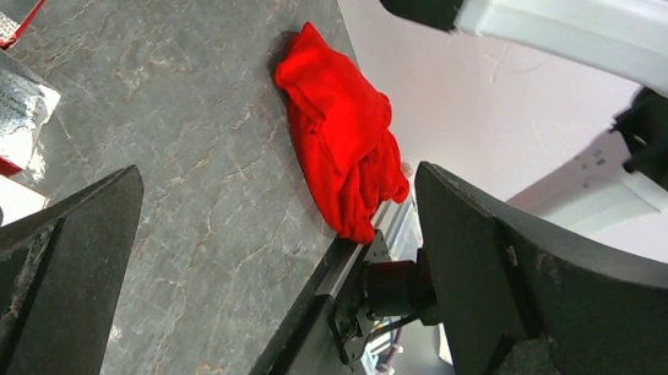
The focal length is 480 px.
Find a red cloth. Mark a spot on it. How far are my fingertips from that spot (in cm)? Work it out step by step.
Where the fingertips would meet: at (277, 177), depth ≈ 14.9 cm
Red cloth: at (340, 115), depth ≈ 52.8 cm
Ahead = object depth − fingertip depth = 52.8 − 14.9 = 37.9 cm
Right of the fingertips ≈ 6.4 cm
Down from the fingertips ≈ -2.0 cm
Straight-line distance = √(ahead² + right² + down²) = √(37.9² + 6.4² + (-2.0)²) = 38.5 cm
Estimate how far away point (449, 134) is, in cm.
79.4
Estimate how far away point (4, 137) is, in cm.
21.1
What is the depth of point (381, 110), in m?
0.610
